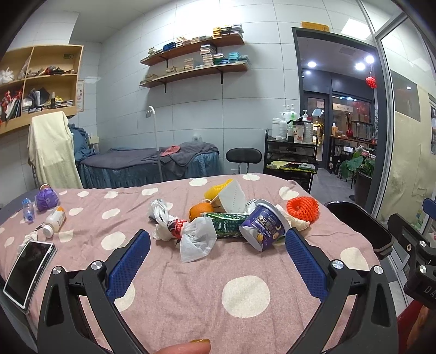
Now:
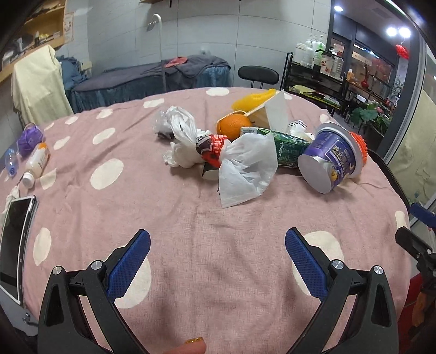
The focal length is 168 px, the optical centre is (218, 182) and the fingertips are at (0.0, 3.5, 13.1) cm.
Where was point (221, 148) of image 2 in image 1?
[181, 227]
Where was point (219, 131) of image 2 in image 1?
[189, 216]
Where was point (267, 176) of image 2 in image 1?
[210, 243]
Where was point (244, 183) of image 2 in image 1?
[195, 248]
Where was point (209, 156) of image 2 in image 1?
[175, 233]
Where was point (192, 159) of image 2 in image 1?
[168, 235]
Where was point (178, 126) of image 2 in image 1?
[157, 214]
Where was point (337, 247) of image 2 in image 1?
[263, 285]
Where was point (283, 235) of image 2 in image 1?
[220, 279]
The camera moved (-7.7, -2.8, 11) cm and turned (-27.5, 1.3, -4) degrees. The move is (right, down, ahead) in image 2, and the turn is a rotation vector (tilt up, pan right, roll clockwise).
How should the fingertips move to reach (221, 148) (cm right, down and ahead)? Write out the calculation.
Same point in image 1: (181, 227)
Lens distortion: small
Without the rotation = (181, 227) rotated by (27.5, -1.3, 4) degrees = (177, 142)
Disparity in x = 177 - 221 = -44 px
Pixels from centre = 177 - 218 = -41 px
Depth = (focal length × move right - pixels from centre × move ahead) / disparity = (168 × (-7.7) - (-41) × 11) / (-44) = (-1293.6 - (-451)) / (-44) = -842.6 / (-44) = 19.2 cm
Right of the camera = (x - centre x) × depth / focal length = (221 - 218) × 19.2 / 168 = 0.3 cm
Down from the camera = (y - centre y) × depth / focal length = (148 - 182) × 19.2 / 168 = -3.9 cm
Offset = (right, down, depth) - fingertips = (0.3, -3.9, 19.2) - (0.0, 3.5, 13.1) = (0.3, -7.4, 6.1) cm
Is that point where the fingertips would close? no
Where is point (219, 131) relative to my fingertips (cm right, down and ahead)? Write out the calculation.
Same point in image 1: (189, 216)
Lens distortion: small
Without the rotation = (189, 216) rotated by (27.5, -1.3, 4) degrees = (185, 131)
Disparity in x = 185 - 219 = -34 px
Pixels from centre = 185 - 218 = -33 px
Depth = (focal length × move right - pixels from centre × move ahead) / disparity = (168 × (-7.7) - (-33) × 11) / (-34) = (-1293.6 - (-363)) / (-34) = -930.6 / (-34) = 27.4 cm
Right of the camera ≈ 0.2 cm
Down from the camera ≈ -8.7 cm
Offset = (right, down, depth) - fingertips = (0.2, -8.7, 27.4) - (0.0, 3.5, 13.1) = (0.2, -12.2, 14.3) cm
Is that point where the fingertips would close? no
